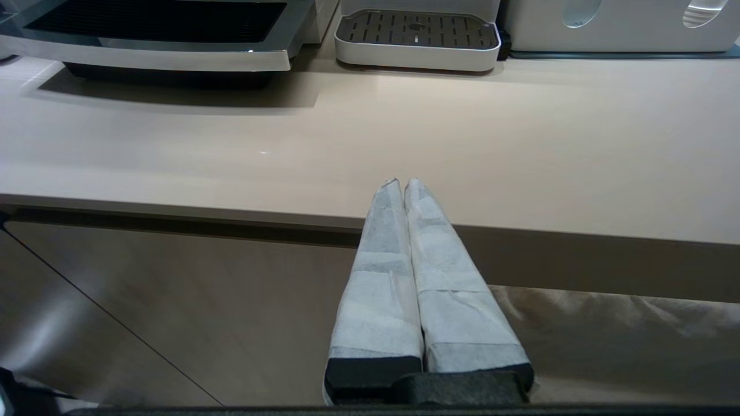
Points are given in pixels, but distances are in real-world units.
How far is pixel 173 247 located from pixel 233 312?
136 millimetres

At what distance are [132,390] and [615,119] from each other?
1.04m

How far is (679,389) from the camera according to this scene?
2.168 feet

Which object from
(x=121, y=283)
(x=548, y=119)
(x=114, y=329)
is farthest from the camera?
(x=114, y=329)

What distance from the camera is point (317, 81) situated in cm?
41.6

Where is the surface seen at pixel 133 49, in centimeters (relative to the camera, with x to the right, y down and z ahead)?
(-22.1, -15.2, 34.5)

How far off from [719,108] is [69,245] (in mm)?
676

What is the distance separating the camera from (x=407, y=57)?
16.54 inches

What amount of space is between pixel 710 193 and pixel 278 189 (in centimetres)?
36.1

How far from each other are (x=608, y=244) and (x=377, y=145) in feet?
0.68

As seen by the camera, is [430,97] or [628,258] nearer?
[628,258]

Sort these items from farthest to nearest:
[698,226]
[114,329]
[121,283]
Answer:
1. [114,329]
2. [121,283]
3. [698,226]

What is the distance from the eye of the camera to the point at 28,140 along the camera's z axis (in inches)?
13.85

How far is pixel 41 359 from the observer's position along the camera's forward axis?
70.5 centimetres

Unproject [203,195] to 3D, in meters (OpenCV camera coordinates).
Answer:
(-0.138, -0.015, 0.307)

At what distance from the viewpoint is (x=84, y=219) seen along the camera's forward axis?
1.092 ft

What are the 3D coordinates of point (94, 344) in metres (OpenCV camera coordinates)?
(-0.445, 0.211, 0.596)

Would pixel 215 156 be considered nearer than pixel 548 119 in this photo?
Yes

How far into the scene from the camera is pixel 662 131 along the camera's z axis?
364 millimetres

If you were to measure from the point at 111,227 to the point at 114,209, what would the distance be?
0.03 m

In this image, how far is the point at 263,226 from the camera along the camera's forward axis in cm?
31.9

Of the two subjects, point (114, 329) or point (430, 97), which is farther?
point (114, 329)

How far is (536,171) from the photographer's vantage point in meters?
0.33
